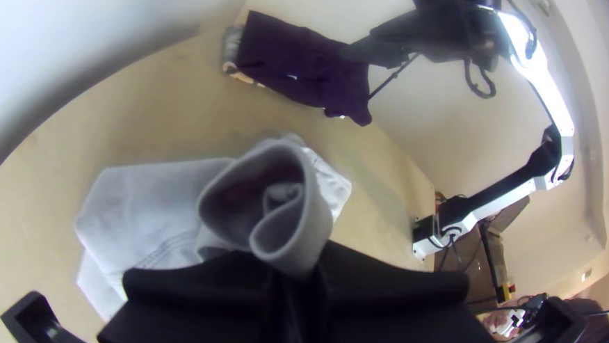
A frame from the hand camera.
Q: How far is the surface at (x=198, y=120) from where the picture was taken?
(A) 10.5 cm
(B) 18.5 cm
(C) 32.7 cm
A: (C) 32.7 cm
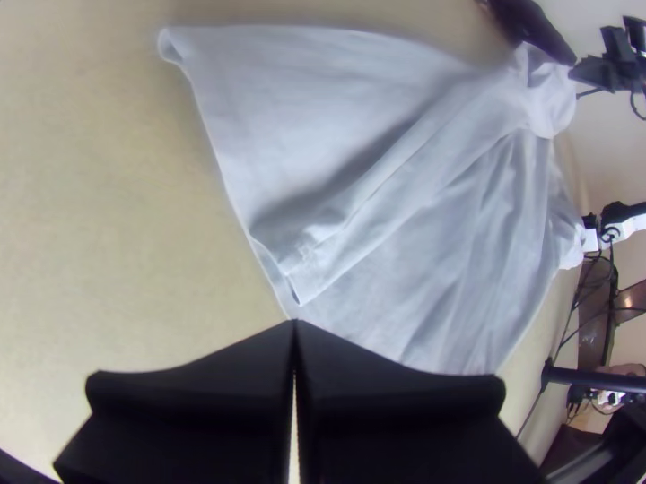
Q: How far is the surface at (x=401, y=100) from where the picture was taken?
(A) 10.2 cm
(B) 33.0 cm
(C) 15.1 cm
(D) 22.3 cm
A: (D) 22.3 cm
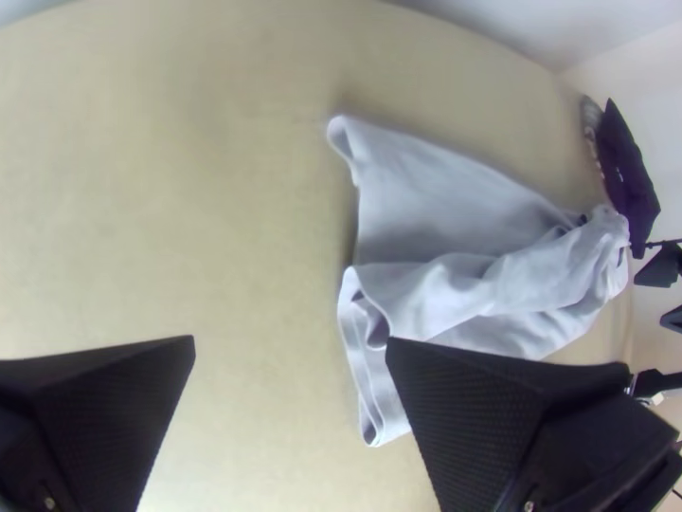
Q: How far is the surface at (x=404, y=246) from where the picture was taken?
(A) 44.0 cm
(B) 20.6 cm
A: (B) 20.6 cm
